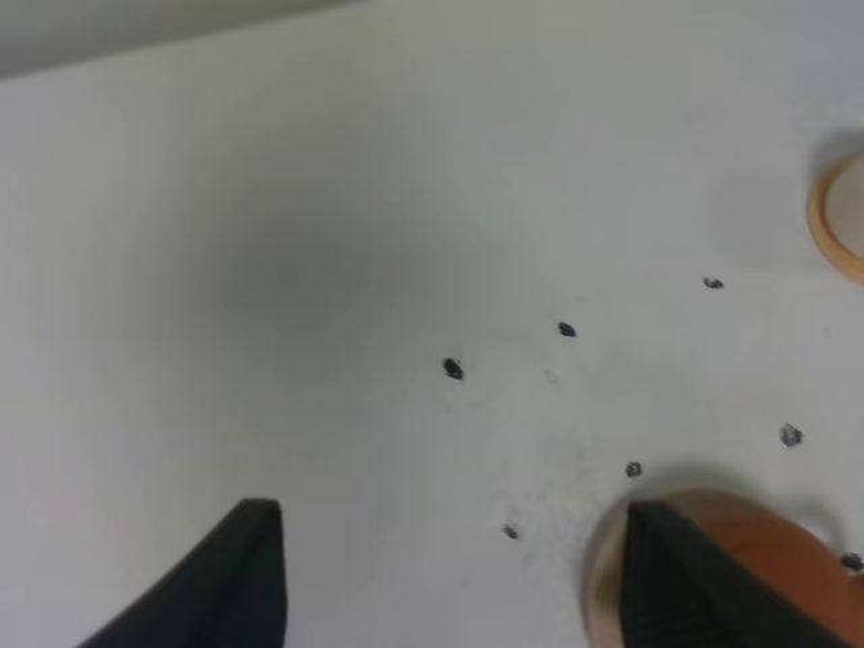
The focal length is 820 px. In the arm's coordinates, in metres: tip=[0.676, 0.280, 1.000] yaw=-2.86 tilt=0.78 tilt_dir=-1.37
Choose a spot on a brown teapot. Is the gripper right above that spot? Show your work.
Brown teapot: at (797, 567)
Spot straight below the gripper: (399, 604)
Error right in the image ≈ 0.153 m
Error up in the image ≈ 0.011 m
Image right, in the arm's axes = (cos(yaw), sin(yaw)) = (cos(-2.86), sin(-2.86)) = (-0.961, -0.278)
Image up, in the arm's axes = (-sin(yaw), cos(yaw)) = (0.278, -0.961)
Move = error right × image right + error up × image up = 0.153 × (-0.961, -0.278) + 0.011 × (0.278, -0.961) = (-0.144, -0.053) m
New position = tip + move = (0.676, 0.280) + (-0.144, -0.053) = (0.532, 0.227) m
Length of the move = √((-0.144)² + (-0.053)²) = 0.153 m
Lined up (within 0.02 m)? 0.153 ≥ 0.02, so no
